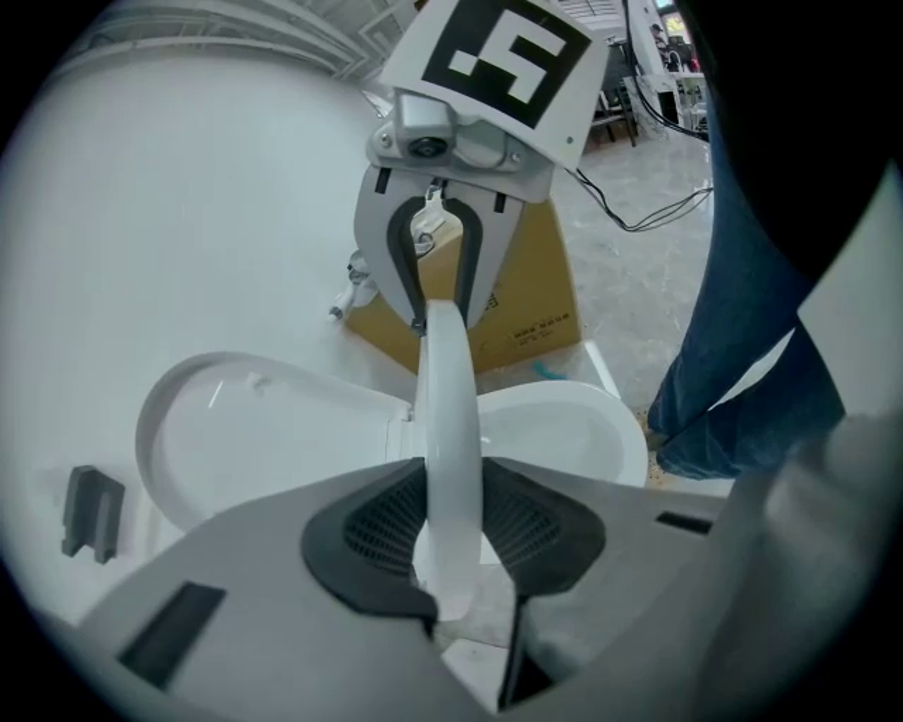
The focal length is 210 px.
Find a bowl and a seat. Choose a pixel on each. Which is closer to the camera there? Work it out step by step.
Bowl: at (565, 437), depth ~ 49.6 cm
Seat: at (453, 425), depth ~ 9.5 cm
Compare the depths: 9.5 < 49.6
Closer to the camera: seat
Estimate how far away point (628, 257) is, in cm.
85.0
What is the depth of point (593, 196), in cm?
117.2
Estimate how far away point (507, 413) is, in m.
0.45
